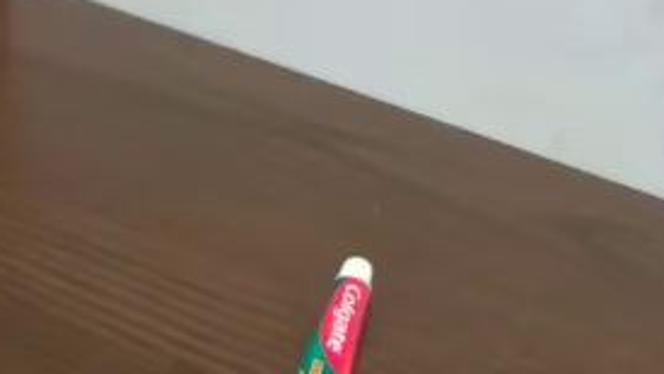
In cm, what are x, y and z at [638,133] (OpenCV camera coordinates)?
(23.3, -4.2, 57.3)

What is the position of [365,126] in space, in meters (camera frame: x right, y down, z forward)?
(0.028, -0.045, 0.603)

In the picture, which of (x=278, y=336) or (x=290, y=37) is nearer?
(x=278, y=336)

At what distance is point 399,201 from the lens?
510 mm

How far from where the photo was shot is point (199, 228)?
44.8 centimetres

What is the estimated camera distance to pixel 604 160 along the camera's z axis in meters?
0.591

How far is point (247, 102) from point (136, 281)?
9.21 inches

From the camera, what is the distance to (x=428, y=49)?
616 mm

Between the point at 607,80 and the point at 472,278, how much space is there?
0.719ft

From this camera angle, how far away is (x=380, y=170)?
0.543m

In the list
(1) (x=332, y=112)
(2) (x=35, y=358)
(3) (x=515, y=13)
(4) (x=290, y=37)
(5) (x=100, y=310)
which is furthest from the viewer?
(4) (x=290, y=37)

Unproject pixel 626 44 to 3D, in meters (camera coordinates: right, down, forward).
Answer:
(0.214, -0.105, 0.552)

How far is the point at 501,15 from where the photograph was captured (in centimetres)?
58.2

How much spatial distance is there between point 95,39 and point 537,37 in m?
0.340

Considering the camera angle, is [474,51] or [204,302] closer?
[204,302]

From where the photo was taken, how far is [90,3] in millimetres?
722

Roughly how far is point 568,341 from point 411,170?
188 mm

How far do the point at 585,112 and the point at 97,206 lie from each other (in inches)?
13.79

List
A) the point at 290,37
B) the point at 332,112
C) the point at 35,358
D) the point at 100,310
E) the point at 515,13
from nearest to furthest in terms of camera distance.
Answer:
the point at 35,358 < the point at 100,310 < the point at 515,13 < the point at 332,112 < the point at 290,37

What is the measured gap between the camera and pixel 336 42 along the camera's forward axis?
2.123 ft

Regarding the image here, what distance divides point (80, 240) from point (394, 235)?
170mm

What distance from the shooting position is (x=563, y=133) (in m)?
0.598

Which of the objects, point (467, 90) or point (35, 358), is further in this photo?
point (467, 90)
